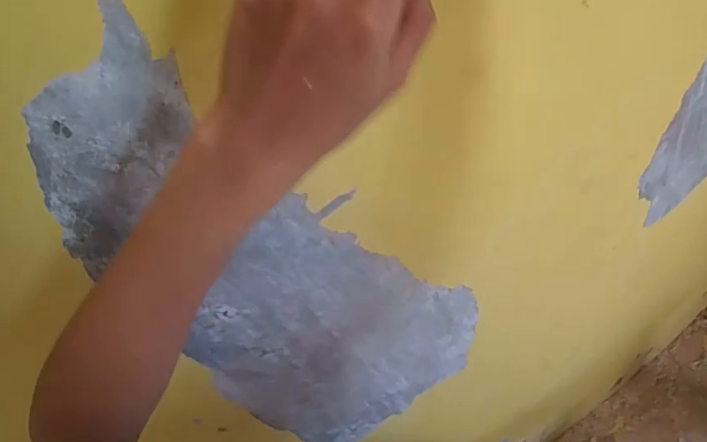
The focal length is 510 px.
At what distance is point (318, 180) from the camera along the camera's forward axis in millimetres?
378

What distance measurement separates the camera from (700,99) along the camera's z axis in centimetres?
56.8

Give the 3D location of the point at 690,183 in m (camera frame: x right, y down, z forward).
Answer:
(0.548, -0.037, 0.704)

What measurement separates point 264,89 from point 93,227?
0.199 meters

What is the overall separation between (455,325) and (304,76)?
474 mm

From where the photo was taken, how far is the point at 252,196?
0.792 feet

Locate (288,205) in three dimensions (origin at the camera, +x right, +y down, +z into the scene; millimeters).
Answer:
(-49, -11, 387)

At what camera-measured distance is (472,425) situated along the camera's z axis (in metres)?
0.917

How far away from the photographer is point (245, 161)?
9.10 inches

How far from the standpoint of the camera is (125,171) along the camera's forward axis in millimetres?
313

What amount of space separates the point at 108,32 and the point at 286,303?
286mm

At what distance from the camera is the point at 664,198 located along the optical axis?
68.6 cm

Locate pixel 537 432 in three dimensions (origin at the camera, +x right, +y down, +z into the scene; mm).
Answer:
(457, 587, 1215)

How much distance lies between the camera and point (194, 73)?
284 millimetres

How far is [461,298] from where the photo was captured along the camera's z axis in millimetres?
581
